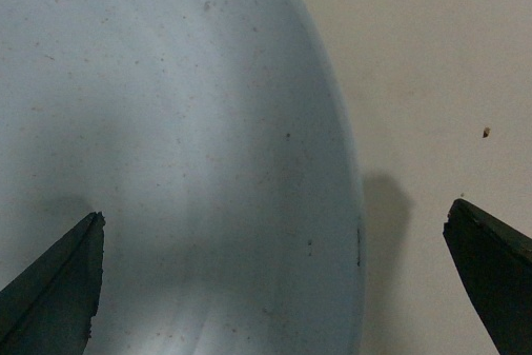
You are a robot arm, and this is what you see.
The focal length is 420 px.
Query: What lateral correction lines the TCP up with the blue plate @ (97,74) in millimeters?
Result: 42 millimetres left, approximately.
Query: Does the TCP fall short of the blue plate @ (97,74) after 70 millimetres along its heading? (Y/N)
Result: N
